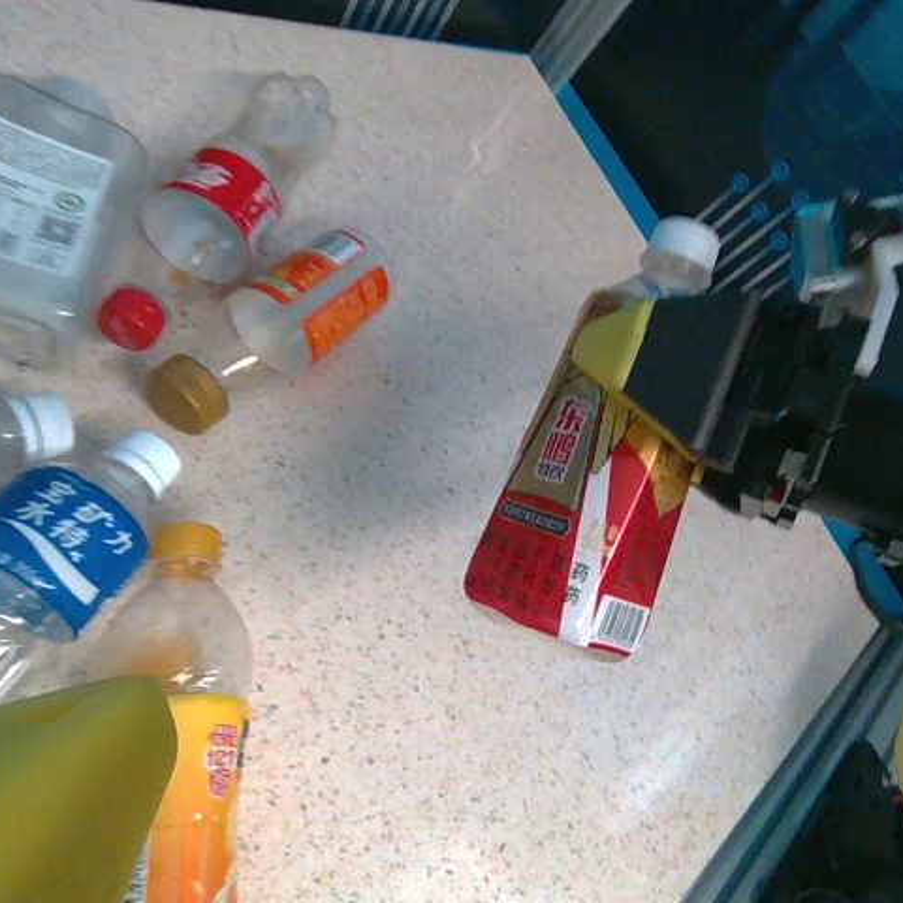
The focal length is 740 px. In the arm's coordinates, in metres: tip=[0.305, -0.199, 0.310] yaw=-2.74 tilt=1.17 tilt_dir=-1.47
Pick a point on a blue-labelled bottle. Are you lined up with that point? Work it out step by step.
Blue-labelled bottle: pixel (40, 546)
Where the gripper would land if it went straight down: (117, 871)
Gap right in the image ≈ -0.069 m
Gap up in the image ≈ 0.099 m
Image right, in the arm's axes = (cos(yaw), sin(yaw)) = (cos(-2.74), sin(-2.74)) = (-0.920, -0.391)
Image up, in the arm's axes = (-sin(yaw), cos(yaw)) = (0.391, -0.920)
Move = gap right × image right + gap up × image up = -0.069 × (-0.920, -0.391) + 0.099 × (0.391, -0.920) = (0.102, -0.064) m
New position = tip + move = (0.305, -0.199) + (0.102, -0.064) = (0.407, -0.263) m
Distance to move = √(0.102² + (-0.064)²) = 0.120 m
Lined up (within 0.02 m)? 0.120 ≥ 0.02, so no
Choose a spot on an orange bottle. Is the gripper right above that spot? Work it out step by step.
Orange bottle: pixel (194, 755)
Where the gripper would land if it went straight down: (117, 871)
Gap right in the image ≈ 0.006 m
Gap up in the image ≈ 0.035 m
Image right, in the arm's axes = (cos(yaw), sin(yaw)) = (cos(-2.74), sin(-2.74)) = (-0.920, -0.391)
Image up, in the arm's axes = (-sin(yaw), cos(yaw)) = (0.391, -0.920)
Move = gap right × image right + gap up × image up = 0.006 × (-0.920, -0.391) + 0.035 × (0.391, -0.920) = (0.008, -0.035) m
New position = tip + move = (0.305, -0.199) + (0.008, -0.035) = (0.313, -0.234) m
Distance to move = √(0.008² + (-0.035)²) = 0.036 m
Lined up (within 0.02 m)? 0.036 ≥ 0.02, so no
